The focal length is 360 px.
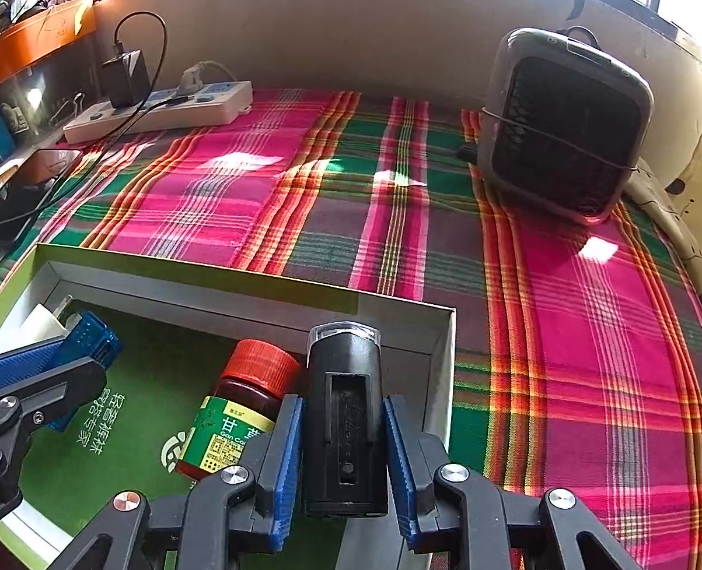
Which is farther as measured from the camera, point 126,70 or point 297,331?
point 126,70

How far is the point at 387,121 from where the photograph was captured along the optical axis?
1.094ft

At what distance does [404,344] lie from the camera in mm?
153

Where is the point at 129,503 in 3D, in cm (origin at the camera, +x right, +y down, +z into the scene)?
(-5.0, 4.8, 5.8)

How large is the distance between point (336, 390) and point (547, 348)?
12.4 centimetres

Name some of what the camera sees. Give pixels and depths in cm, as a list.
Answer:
- white power strip (160, 110): 31.4 cm
- grey heater (565, 127): 19.2 cm

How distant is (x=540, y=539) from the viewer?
2.26 inches

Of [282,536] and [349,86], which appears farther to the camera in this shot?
[349,86]

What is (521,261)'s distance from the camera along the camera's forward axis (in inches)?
8.22

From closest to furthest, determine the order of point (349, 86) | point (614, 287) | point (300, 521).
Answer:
point (300, 521), point (614, 287), point (349, 86)

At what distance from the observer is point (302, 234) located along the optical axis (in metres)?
0.215

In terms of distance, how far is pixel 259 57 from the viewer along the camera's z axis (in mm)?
407

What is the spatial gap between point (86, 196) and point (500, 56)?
350 mm

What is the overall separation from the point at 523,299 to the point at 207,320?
0.560ft

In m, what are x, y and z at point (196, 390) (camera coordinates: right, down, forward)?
(-0.069, 0.046, 0.145)

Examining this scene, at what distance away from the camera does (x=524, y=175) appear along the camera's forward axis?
230 millimetres

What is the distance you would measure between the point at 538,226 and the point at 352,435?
0.211m

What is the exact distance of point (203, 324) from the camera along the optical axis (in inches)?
6.49
